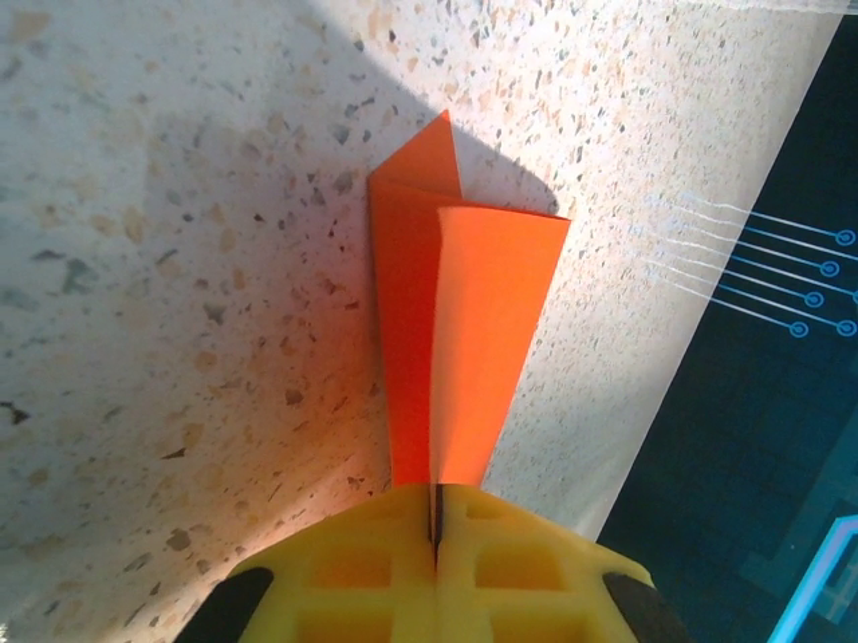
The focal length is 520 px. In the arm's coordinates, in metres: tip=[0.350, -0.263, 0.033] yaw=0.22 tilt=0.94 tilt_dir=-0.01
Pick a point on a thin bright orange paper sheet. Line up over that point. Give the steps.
Thin bright orange paper sheet: pixel (463, 267)
Spot straight below the gripper: (346, 451)
Offset right in the picture ≈ 0.030 m
Offset up in the picture ≈ 0.031 m
Picture right, in the arm's axes = (cos(yaw), sin(yaw)) = (cos(0.22), sin(0.22)) = (0.976, 0.218)
Picture up, in the arm's axes = (-sin(yaw), cos(yaw)) = (-0.218, 0.976)
Move = offset right × picture right + offset up × picture up = 0.030 × (0.976, 0.218) + 0.031 × (-0.218, 0.976) = (0.023, 0.037) m
Target = tip + move = (0.350, -0.263) + (0.023, 0.037) = (0.373, -0.226) m
Distance to move = √(0.023² + 0.037²) = 0.044 m
Lined up before moving (within 0.02 m)? 0.044 ≥ 0.02, so no
